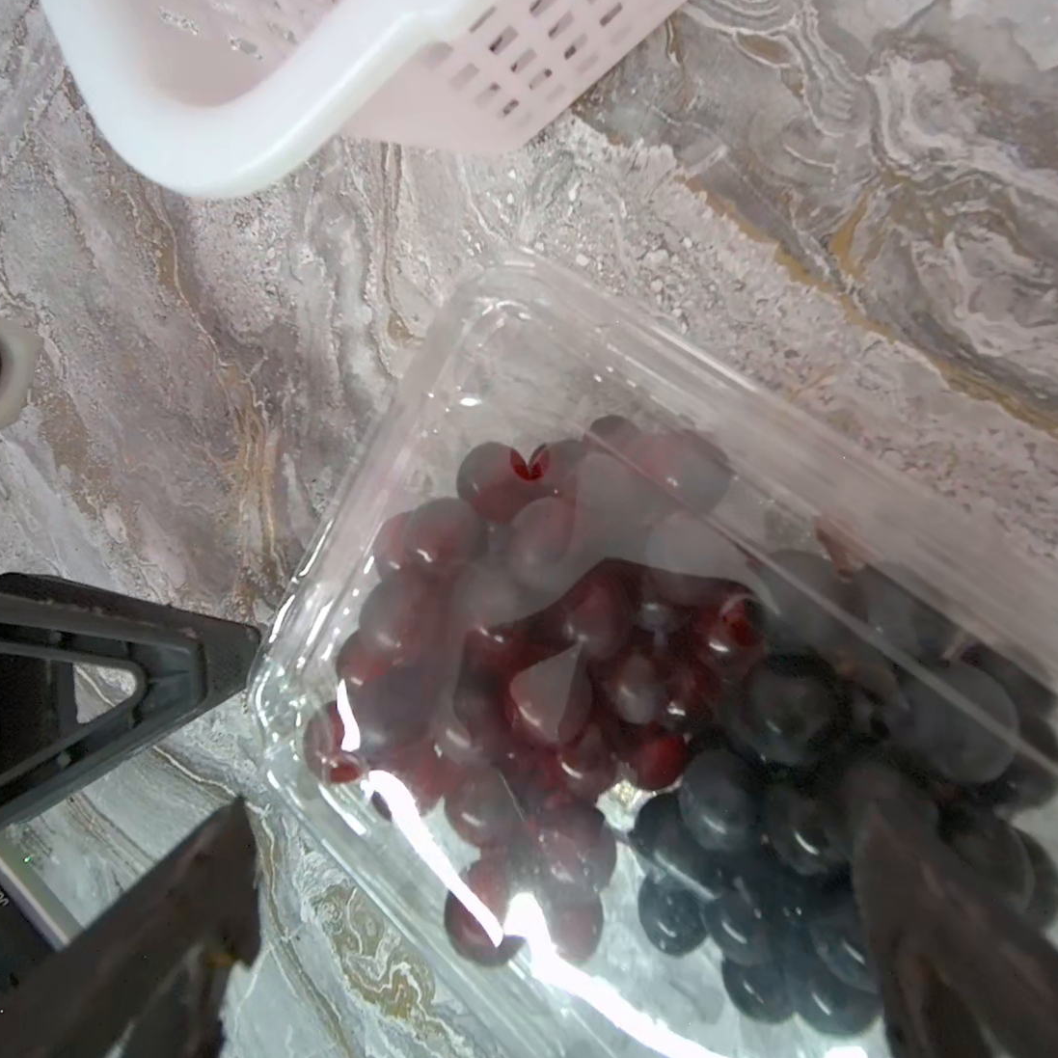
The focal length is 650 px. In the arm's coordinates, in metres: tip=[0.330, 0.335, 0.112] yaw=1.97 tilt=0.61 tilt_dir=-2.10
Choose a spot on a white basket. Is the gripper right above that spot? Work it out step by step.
White basket: at (231, 58)
Where the gripper would land: (643, 717)
Error right in the image ≈ -0.076 m
Error up in the image ≈ 0.131 m
Image right, in the arm's axes = (cos(yaw), sin(yaw)) = (cos(1.97), sin(1.97)) = (-0.389, 0.921)
Image up, in the arm's axes = (-sin(yaw), cos(yaw)) = (-0.921, -0.389)
Move = error right × image right + error up × image up = -0.076 × (-0.389, 0.921) + 0.131 × (-0.921, -0.389) = (-0.091, -0.121) m
New position = tip + move = (0.330, 0.335) + (-0.091, -0.121) = (0.239, 0.214) m
Length of the move = √((-0.091)² + (-0.121)²) = 0.151 m
Lined up (within 0.02 m)? 0.151 ≥ 0.02, so no
